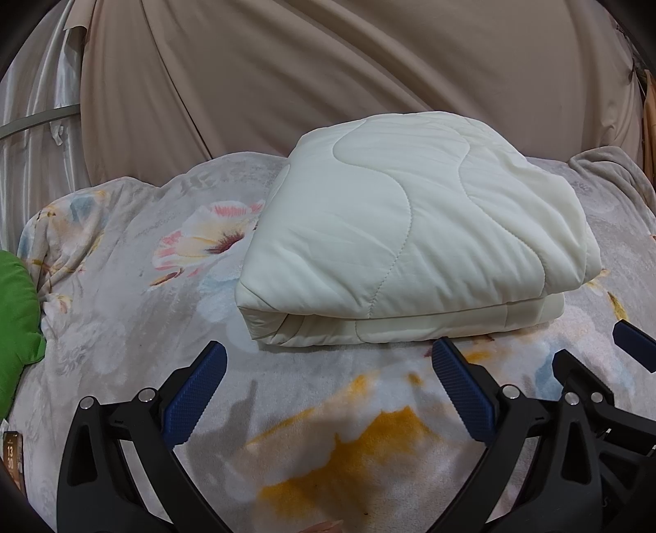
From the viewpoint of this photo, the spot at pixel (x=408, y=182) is 0.137 meters away.
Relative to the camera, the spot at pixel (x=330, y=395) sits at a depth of 0.145 meters.
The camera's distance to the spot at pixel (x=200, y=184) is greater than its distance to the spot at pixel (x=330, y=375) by 0.277 meters.
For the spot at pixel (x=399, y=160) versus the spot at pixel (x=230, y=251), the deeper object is the spot at pixel (x=230, y=251).
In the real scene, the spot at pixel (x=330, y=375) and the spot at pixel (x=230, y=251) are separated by 0.211 meters, point to point.
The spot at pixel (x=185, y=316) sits 0.221 meters from the camera.
